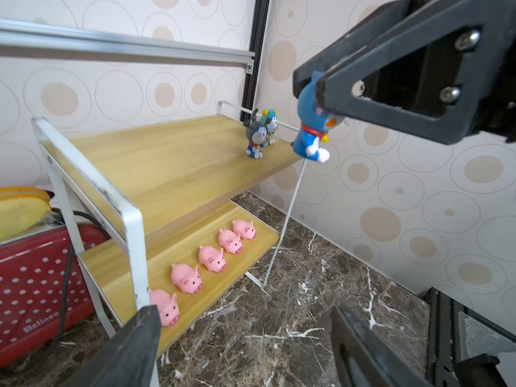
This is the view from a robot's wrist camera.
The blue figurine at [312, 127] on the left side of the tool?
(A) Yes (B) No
(B) No
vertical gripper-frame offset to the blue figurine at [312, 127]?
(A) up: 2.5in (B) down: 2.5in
(A) up: 2.5in
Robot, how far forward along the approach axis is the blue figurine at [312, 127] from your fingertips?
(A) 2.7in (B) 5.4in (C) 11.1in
(A) 2.7in
